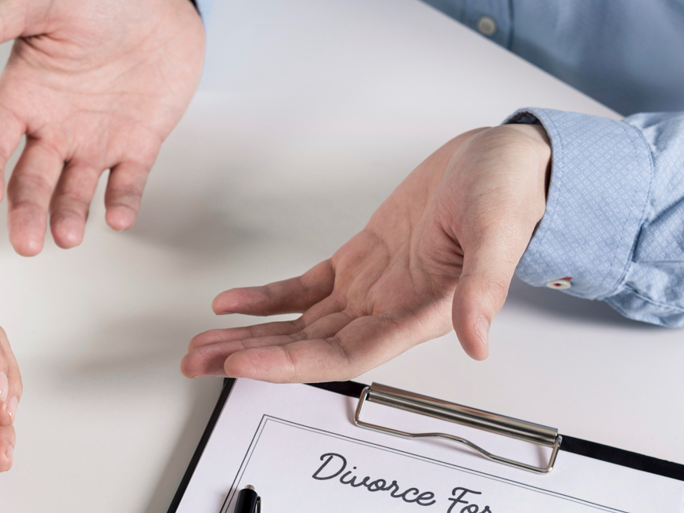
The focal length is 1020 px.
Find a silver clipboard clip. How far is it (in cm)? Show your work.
Location: (464, 420)
Edge pixels: (361, 398), (560, 446)
Apparent size = sqrt((560 - 361)^2 + (446 - 398)^2) = 205 px
True size ≈ 9.9 cm
Distance = focal length * true size / apparent size = 1020 * 9.9 / 205 = 49.3 cm
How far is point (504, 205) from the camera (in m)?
0.489
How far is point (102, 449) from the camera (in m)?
0.501
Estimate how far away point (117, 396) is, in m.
0.520
